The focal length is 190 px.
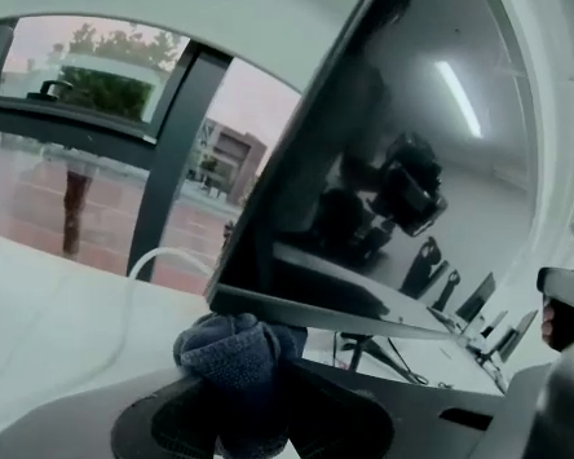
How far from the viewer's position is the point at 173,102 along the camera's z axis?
0.390 metres

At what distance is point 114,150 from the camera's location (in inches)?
14.28

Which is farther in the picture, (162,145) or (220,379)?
(162,145)

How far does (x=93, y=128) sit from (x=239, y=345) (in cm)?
59.8

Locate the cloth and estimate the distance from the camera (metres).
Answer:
(239, 369), 0.064 metres

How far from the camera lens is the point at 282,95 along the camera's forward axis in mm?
489

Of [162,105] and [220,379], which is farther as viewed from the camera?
[162,105]

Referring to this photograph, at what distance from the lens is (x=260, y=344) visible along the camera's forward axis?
2.93 inches

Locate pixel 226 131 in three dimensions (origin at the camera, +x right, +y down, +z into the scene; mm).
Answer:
(-146, -260, 478)

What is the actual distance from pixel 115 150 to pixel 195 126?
211 mm

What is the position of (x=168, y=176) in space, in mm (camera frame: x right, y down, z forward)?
(-275, -137, 414)

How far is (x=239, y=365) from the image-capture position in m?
0.065

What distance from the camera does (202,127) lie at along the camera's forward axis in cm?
43.8

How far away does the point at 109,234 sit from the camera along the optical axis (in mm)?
424

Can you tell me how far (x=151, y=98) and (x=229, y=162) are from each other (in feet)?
0.862

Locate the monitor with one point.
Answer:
[435, 153]

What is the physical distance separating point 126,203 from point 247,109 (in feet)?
1.345

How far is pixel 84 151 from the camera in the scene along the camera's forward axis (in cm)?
32.8

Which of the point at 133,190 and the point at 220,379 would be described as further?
the point at 133,190
